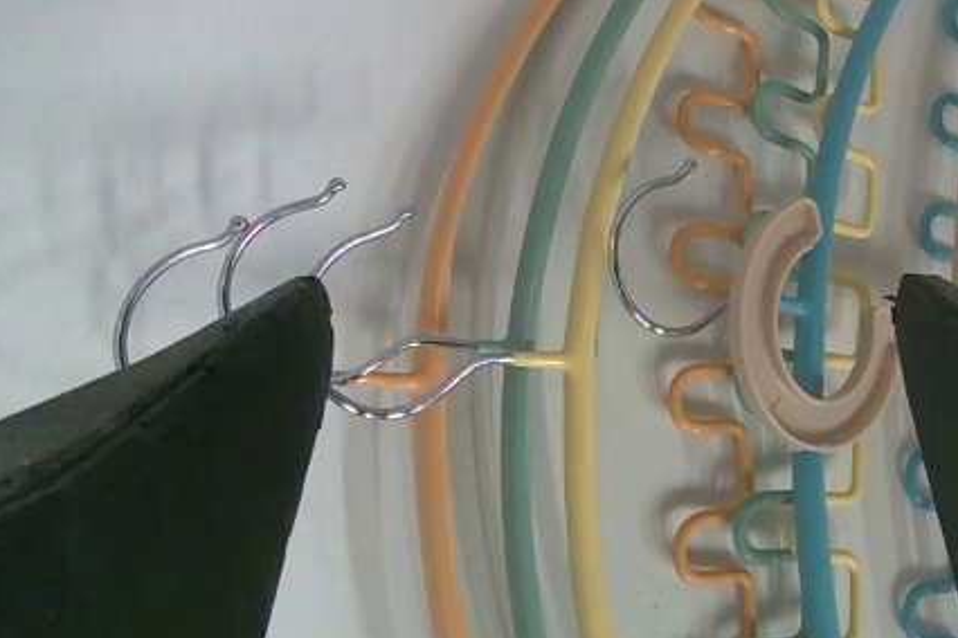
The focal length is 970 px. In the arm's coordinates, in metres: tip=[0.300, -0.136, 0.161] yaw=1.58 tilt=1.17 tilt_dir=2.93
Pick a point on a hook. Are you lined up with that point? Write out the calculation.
Hook: at (687, 167)
Spot straight below the gripper: (385, 351)
Error right in the image ≈ 0.094 m
Error up in the image ≈ 0.062 m
Image right, in the arm's axes = (cos(yaw), sin(yaw)) = (cos(1.58), sin(1.58)) = (-0.009, 1.000)
Image up, in the arm's axes = (-sin(yaw), cos(yaw)) = (-1.000, -0.009)
Move = error right * image right + error up * image up = 0.094 * (-0.009, 1.000) + 0.062 * (-1.000, -0.009) = (-0.063, 0.093) m
Target = tip + move = (0.300, -0.136) + (-0.063, 0.093) = (0.237, -0.043) m
Length of the move = sqrt((-0.063)^2 + 0.093^2) = 0.112 m
Lined up (within 0.02 m)? 0.112 >= 0.02, so no
